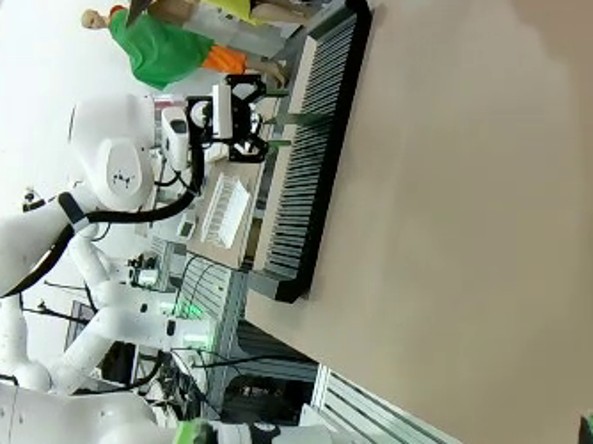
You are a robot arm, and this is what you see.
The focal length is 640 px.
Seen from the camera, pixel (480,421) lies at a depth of 19.3 inches.
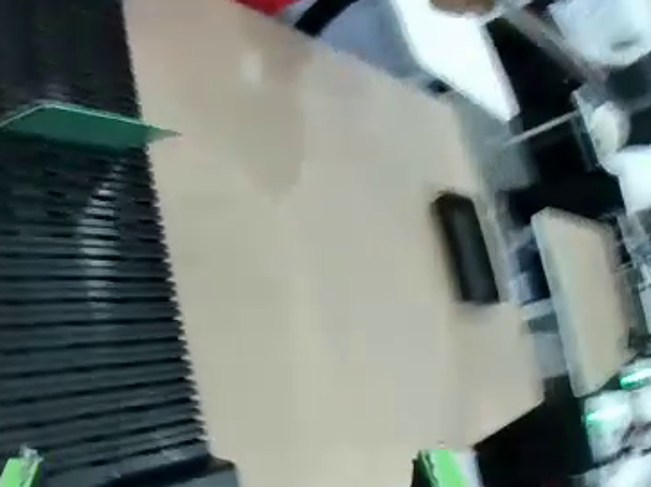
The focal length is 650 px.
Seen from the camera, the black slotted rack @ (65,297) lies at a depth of 16.0 inches.
